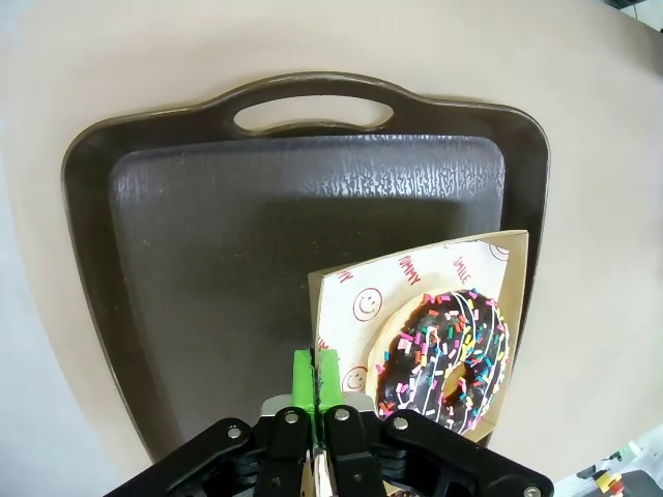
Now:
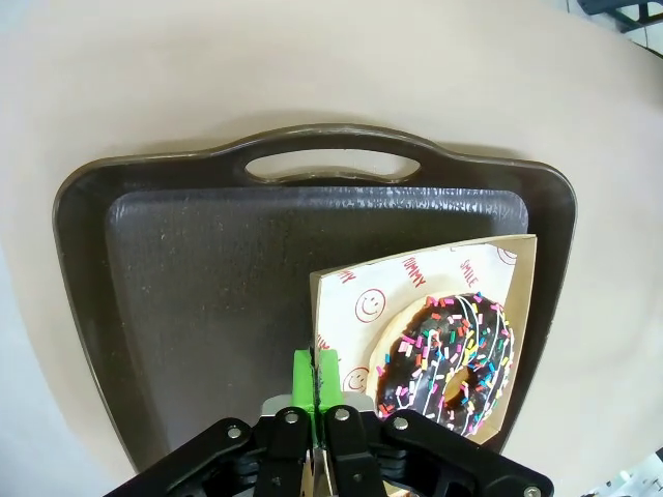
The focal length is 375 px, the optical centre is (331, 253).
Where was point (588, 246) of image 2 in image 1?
[568, 192]
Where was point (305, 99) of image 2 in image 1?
[285, 61]
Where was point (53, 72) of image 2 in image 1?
[59, 53]
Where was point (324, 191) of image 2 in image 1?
[307, 140]
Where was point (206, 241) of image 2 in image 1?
[201, 193]
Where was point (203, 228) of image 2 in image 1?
[198, 180]
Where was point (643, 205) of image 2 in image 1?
[621, 153]
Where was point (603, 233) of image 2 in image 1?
[581, 179]
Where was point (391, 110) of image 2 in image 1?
[364, 66]
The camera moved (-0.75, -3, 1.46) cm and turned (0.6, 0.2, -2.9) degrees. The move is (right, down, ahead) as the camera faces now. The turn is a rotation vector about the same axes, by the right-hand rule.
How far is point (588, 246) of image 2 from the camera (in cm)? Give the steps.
In image 1: (568, 192)
Lens distortion: too large to triangulate
Depth by eye ≈ 23.3 cm
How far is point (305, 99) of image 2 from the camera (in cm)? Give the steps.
In image 1: (285, 61)
Lens distortion: too large to triangulate
Depth by eye ≈ 17.8 cm
